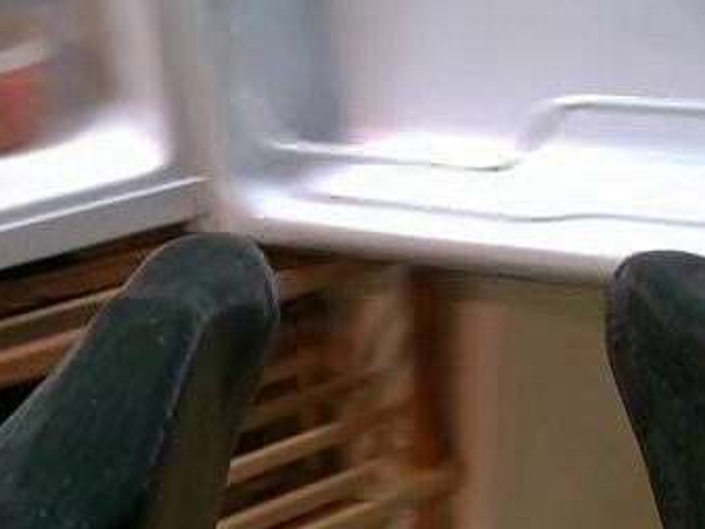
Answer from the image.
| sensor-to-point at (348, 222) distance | 293 millimeters |
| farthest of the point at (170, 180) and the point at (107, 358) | the point at (170, 180) |
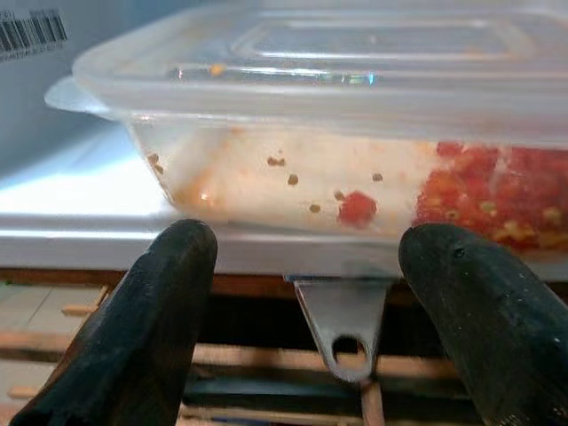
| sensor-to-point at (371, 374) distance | 114 millimeters |
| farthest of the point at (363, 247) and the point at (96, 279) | the point at (96, 279) |
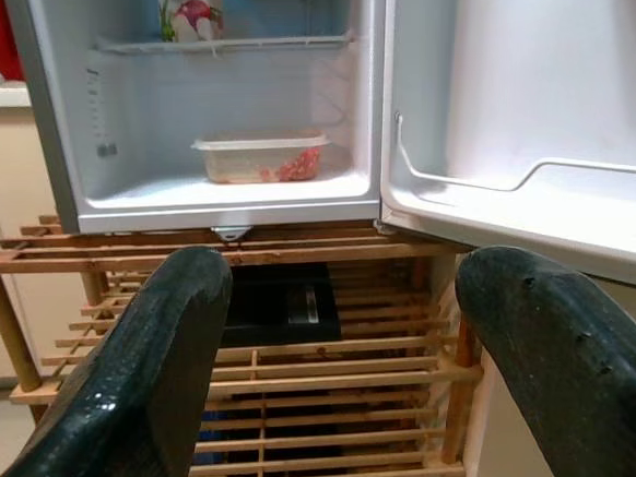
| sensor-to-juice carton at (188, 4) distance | 530 millimeters |
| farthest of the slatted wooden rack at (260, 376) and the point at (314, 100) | the point at (314, 100) |
